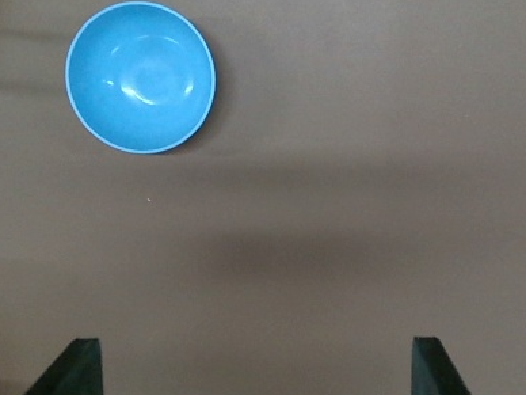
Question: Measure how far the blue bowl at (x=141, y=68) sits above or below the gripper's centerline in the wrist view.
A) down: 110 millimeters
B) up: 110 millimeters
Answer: B

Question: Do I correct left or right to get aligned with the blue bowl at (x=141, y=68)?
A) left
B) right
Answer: A

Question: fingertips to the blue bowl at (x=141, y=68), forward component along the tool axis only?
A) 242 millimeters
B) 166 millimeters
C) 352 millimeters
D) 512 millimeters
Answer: C

